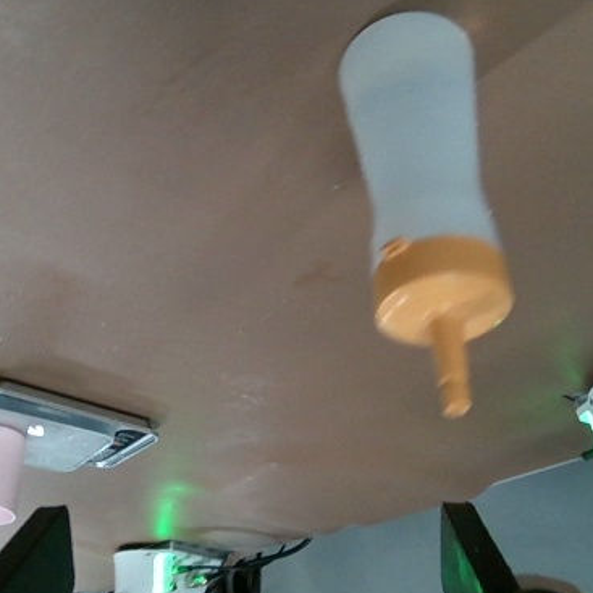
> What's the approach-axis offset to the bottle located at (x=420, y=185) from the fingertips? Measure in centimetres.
10.5
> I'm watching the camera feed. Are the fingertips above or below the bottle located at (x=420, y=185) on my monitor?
below
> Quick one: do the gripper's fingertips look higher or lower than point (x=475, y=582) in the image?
higher
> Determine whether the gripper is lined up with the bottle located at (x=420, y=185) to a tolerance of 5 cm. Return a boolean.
false
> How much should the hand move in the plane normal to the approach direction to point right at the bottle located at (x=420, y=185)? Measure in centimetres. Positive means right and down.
[6.2, -8.9]
